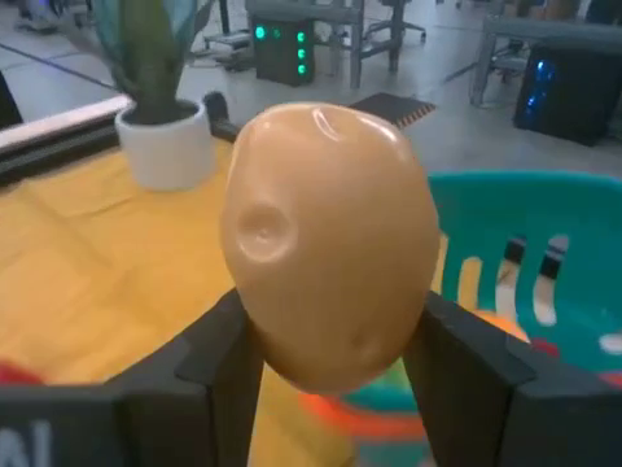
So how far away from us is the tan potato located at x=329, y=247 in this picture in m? ~0.08m
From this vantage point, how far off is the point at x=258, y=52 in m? ~3.51m
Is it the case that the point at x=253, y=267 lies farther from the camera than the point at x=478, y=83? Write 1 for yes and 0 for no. 0
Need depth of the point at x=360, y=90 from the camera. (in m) ~3.33m
